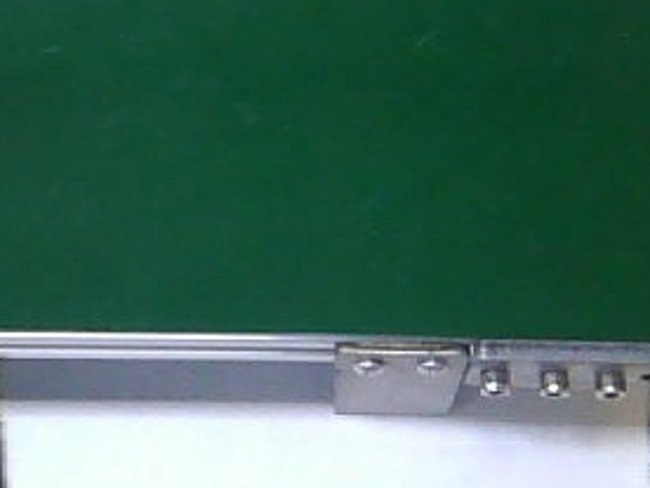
1. depth from camera for the point at (130, 210)
about 30.0 centimeters
2. What is the distance between the camera and the point at (347, 376)?
about 30.8 centimeters
3. please estimate depth for the point at (342, 255)
about 29.6 centimeters
4. What depth does the camera see the point at (538, 5) at?
about 32.0 centimeters
5. Give me the depth of the point at (121, 255).
about 29.6 centimeters
6. Could you estimate how far the point at (189, 149) is from the camera?
about 30.5 centimeters
7. i need the depth for the point at (363, 43)
about 31.6 centimeters
